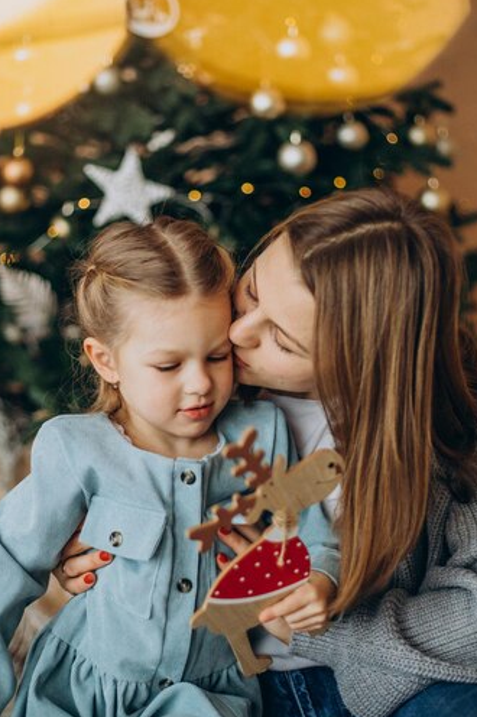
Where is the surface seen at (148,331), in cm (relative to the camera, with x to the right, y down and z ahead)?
(-11, -3, 124)

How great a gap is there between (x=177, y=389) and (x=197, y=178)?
1348mm

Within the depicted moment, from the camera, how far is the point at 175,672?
1263 mm

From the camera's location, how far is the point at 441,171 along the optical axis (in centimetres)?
390

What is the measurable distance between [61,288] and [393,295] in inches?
52.3

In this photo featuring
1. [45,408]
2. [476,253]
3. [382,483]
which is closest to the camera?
[382,483]

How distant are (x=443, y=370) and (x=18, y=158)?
144cm

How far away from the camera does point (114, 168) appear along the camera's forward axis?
2.21m

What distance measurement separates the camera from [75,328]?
7.65 ft

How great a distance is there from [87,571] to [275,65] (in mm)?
1900

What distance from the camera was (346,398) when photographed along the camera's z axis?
1.22 m

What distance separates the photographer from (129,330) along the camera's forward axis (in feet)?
4.13

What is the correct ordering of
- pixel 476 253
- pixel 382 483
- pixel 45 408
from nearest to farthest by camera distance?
1. pixel 382 483
2. pixel 45 408
3. pixel 476 253

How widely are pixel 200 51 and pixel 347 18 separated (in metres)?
0.54

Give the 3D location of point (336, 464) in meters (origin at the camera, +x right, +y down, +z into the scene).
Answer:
(0.11, 0.12, 1.11)

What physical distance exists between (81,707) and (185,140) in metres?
1.57

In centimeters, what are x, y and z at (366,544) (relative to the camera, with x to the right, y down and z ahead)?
(16, 23, 123)

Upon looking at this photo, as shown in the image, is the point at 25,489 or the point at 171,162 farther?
the point at 171,162

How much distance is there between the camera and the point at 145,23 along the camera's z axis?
246cm

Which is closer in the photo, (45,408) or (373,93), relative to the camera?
(45,408)

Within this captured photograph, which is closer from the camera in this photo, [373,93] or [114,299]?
[114,299]

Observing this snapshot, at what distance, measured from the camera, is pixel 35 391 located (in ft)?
7.73

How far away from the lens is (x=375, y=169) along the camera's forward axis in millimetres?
2434
